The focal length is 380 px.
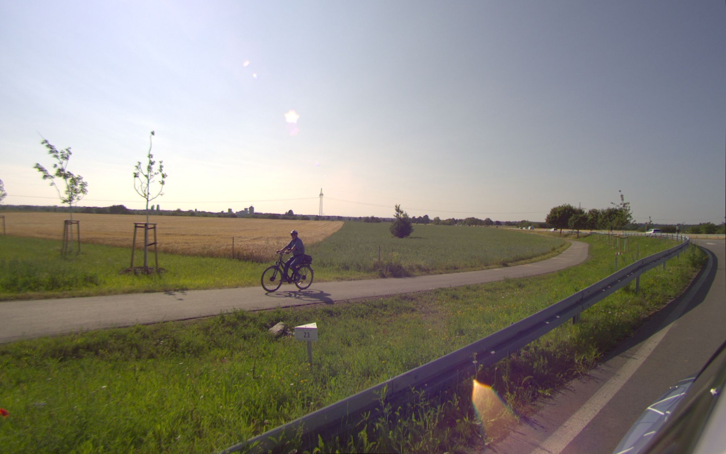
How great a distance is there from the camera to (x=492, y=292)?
43.3 feet

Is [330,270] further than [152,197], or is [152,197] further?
[330,270]

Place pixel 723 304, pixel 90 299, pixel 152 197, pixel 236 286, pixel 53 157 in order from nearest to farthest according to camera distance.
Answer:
1. pixel 723 304
2. pixel 90 299
3. pixel 236 286
4. pixel 152 197
5. pixel 53 157

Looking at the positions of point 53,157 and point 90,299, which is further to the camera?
point 53,157

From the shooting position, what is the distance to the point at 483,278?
16.9 m

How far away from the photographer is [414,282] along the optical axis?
14320 millimetres

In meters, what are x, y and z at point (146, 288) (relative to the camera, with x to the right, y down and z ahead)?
(-5.59, 1.67, 9.90)

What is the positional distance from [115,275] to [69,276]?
9.53ft

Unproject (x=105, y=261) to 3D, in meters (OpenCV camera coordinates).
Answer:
(-10.60, 1.57, 15.76)

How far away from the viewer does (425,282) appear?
14372 mm

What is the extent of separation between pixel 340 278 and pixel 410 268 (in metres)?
5.17

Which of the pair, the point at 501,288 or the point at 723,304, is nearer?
the point at 723,304

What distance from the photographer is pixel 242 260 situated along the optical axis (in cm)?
1846

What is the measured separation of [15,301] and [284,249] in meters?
6.06

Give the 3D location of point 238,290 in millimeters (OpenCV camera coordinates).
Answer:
(-3312, 1820, 10428)

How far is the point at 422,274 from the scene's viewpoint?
1757 centimetres

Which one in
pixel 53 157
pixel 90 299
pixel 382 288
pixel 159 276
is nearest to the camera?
pixel 90 299

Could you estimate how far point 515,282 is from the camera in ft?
50.7

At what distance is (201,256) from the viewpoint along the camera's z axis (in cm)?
2033

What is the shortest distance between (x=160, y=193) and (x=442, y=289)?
10.8m

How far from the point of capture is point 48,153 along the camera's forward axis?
64.4ft

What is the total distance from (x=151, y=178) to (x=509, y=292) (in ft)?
45.9

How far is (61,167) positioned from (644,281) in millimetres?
24923
